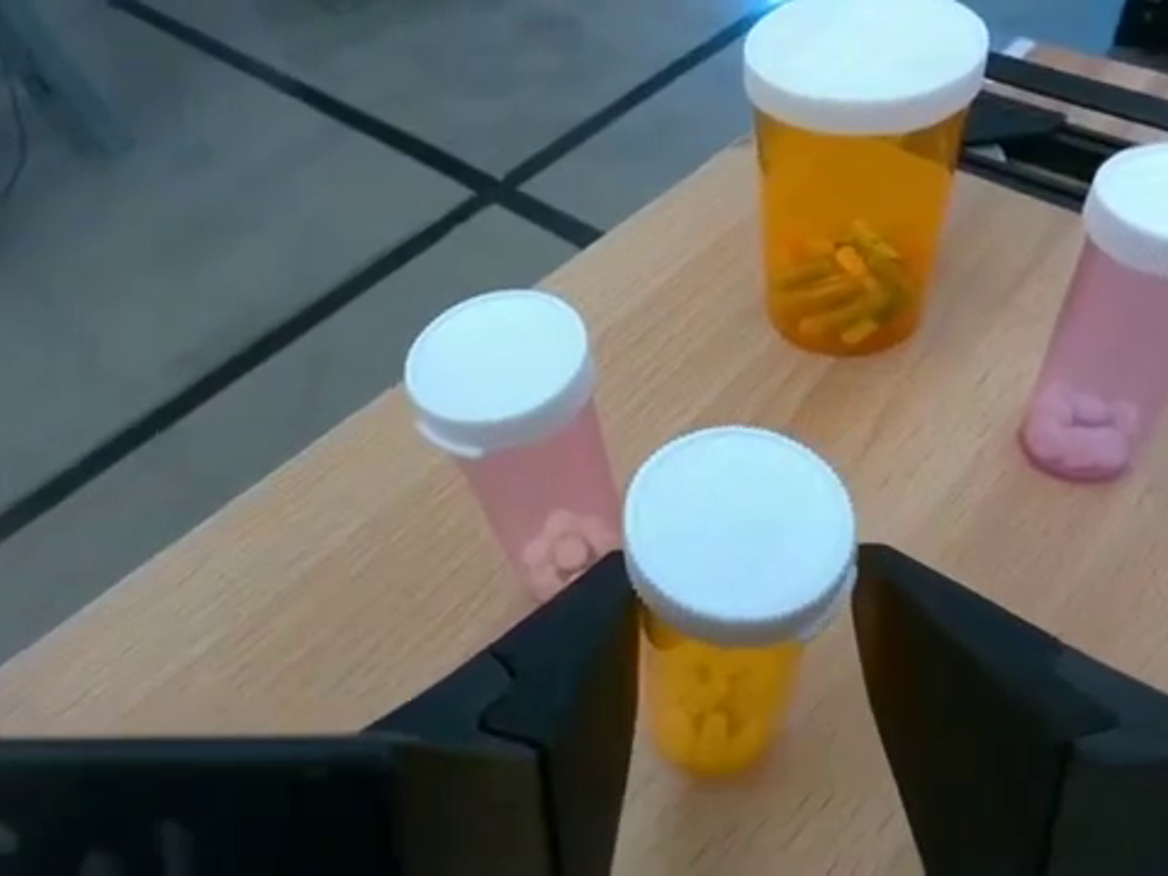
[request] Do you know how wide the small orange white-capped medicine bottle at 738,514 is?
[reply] 0.9 inches.
